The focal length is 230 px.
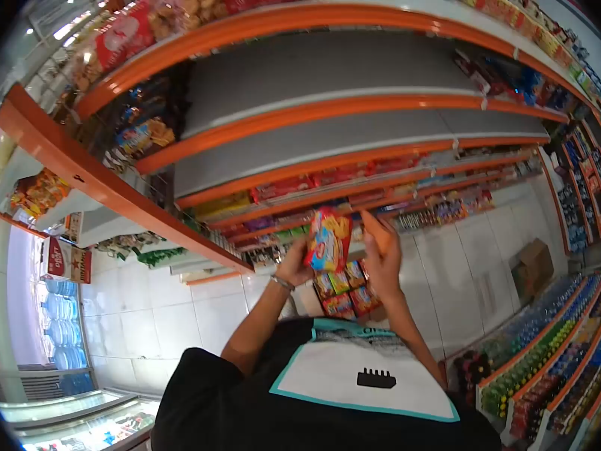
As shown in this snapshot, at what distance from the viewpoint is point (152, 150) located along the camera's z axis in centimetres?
37.4

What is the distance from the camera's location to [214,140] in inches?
15.92

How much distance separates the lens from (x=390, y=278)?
39.7 cm

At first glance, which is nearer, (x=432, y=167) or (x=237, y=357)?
(x=237, y=357)

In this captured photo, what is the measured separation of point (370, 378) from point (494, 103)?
713 mm

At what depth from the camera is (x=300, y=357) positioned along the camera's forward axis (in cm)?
27.7

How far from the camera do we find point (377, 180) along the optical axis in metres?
0.778

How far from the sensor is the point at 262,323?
452 mm

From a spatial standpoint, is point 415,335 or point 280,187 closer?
point 415,335

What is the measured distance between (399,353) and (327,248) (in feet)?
0.822

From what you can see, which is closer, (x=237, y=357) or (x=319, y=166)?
(x=237, y=357)

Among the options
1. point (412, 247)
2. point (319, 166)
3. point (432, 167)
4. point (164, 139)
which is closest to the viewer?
point (164, 139)

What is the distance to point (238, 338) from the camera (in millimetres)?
432

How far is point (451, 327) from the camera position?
4.094 feet

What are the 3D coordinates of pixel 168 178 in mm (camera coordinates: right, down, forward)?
(-411, -149, 623)

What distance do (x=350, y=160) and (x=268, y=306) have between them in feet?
1.467

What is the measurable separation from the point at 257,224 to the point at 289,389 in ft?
2.391

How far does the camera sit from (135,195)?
1.451ft

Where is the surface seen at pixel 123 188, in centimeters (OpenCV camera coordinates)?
(-41.0, -8.9, 41.2)

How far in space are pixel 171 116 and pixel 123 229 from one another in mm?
462

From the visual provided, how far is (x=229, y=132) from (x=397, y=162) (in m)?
0.541

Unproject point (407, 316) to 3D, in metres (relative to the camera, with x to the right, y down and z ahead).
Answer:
(0.210, 0.177, 0.394)

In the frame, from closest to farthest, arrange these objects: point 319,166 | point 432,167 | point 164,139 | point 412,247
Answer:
1. point 164,139
2. point 319,166
3. point 432,167
4. point 412,247
